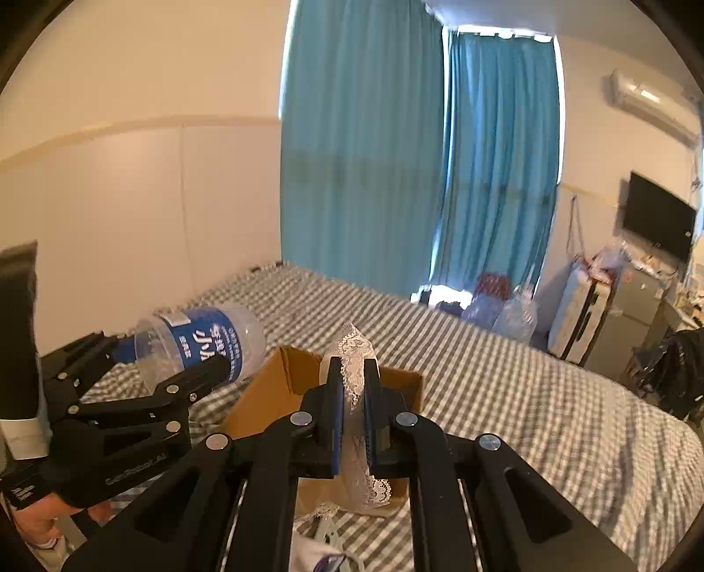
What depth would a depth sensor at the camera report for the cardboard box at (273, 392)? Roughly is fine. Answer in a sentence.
Seen from the camera, the cardboard box at (273, 392) lies at a depth of 38 centimetres.

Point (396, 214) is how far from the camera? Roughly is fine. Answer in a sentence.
Point (396, 214) lies at roughly 157 centimetres from the camera.

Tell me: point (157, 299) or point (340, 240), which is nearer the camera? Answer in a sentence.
Comparing how far point (157, 299) and point (340, 240) are from the camera, the nearer is point (157, 299).

